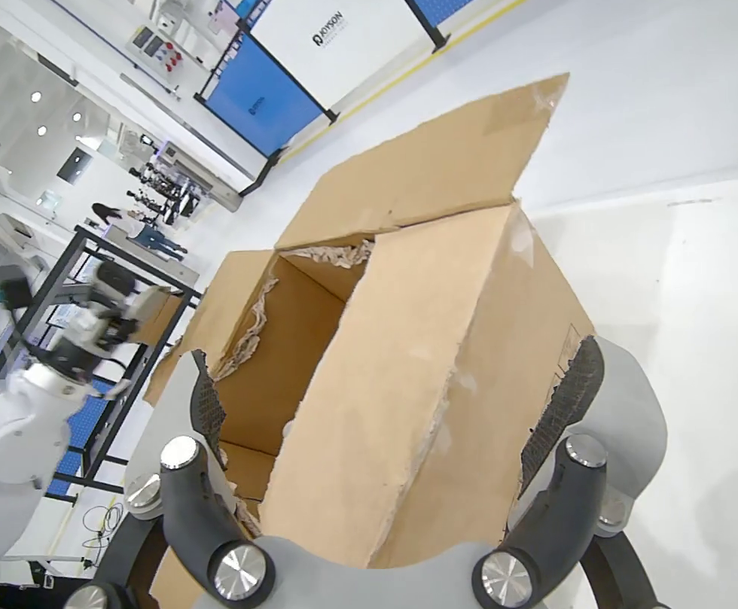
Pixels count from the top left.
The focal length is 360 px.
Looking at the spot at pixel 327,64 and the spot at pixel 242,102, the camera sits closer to the spot at pixel 327,64.
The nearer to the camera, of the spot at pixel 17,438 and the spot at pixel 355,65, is the spot at pixel 17,438.
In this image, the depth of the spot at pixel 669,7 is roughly 1.2 meters.
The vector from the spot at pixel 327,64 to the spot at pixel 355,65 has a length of 0.3 meters.
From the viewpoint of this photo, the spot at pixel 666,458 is 0.2 meters away.
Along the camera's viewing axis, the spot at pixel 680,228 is 0.3 meters out.
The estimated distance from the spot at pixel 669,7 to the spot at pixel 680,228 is 1.7 meters.
